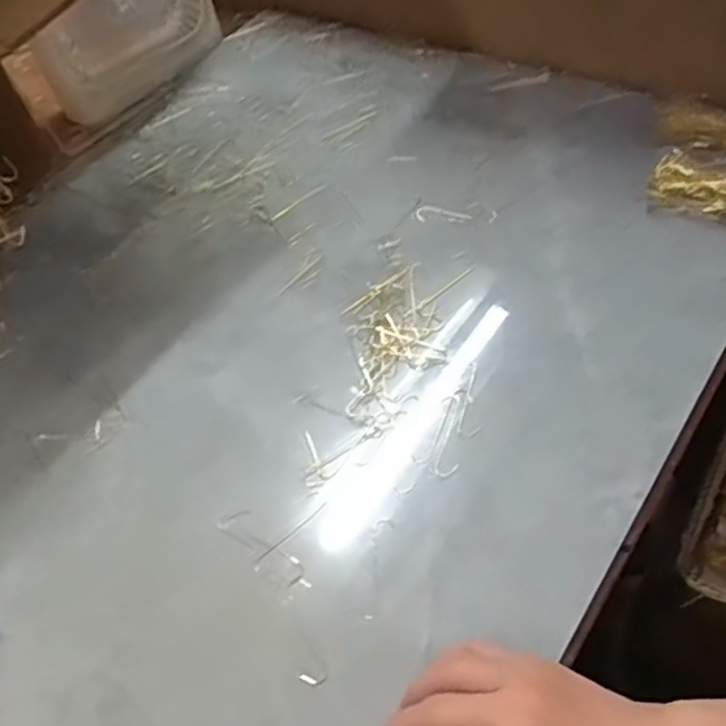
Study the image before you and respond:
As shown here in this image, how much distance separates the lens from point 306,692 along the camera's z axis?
385 millimetres

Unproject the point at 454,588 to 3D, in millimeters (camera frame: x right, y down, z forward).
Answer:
(52, 128, 409)

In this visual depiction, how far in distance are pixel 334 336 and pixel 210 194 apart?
0.227 metres

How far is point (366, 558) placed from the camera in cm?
43.3

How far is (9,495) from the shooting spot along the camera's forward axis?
50.9 centimetres

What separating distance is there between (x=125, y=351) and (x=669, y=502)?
405 mm

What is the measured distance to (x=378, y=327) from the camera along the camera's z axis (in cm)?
55.3

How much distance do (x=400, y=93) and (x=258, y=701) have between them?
0.588 m

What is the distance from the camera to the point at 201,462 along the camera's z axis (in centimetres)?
49.4

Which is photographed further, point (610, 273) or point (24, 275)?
point (24, 275)

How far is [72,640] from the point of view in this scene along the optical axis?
424 mm

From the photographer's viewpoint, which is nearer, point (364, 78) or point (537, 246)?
point (537, 246)

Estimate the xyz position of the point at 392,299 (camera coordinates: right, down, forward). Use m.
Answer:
(0.024, -0.046, 0.570)

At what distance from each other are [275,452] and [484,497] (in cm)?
14.3

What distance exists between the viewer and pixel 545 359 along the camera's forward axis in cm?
51.8

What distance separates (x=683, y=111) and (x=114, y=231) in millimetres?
498

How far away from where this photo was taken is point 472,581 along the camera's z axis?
0.410m

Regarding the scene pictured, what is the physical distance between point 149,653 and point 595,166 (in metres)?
0.518

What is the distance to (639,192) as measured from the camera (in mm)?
604

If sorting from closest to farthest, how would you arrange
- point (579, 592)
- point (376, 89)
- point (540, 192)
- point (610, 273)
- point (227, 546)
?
point (579, 592) → point (227, 546) → point (610, 273) → point (540, 192) → point (376, 89)

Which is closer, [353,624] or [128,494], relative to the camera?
[353,624]

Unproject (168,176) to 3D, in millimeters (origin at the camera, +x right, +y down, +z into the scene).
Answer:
(-179, -170, 736)

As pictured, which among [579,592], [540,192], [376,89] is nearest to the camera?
[579,592]
